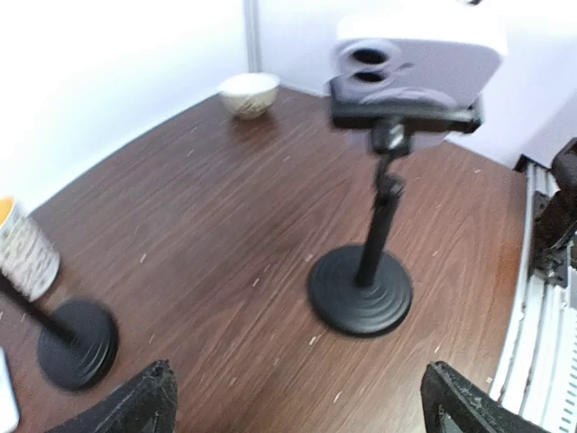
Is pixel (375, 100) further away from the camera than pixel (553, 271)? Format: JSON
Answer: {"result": false}
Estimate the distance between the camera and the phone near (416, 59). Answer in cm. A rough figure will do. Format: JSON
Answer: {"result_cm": 11}
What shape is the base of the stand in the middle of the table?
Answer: The base is a flat, round disc.
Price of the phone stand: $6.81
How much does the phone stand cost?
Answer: The phone stand costs $6.81.
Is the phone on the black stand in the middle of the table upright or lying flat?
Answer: Propped upright
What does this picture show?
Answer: A brown wooden table holds a light-coloured phone on a black stand, a pale bowl, a patterned white cup and part of another black stand, with dark gripper fingers at the bottom edge.
